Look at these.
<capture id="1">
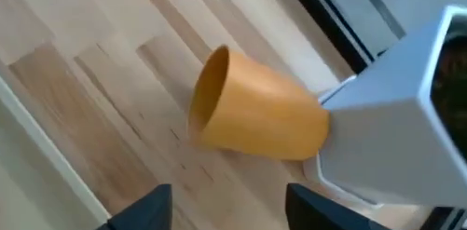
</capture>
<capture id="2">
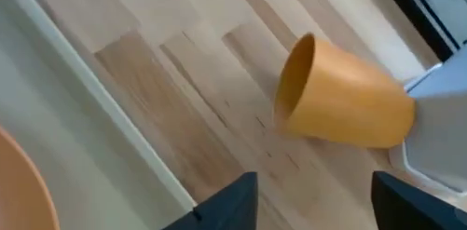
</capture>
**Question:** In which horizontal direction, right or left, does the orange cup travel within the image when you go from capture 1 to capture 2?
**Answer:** right

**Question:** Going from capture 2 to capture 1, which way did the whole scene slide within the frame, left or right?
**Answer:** left

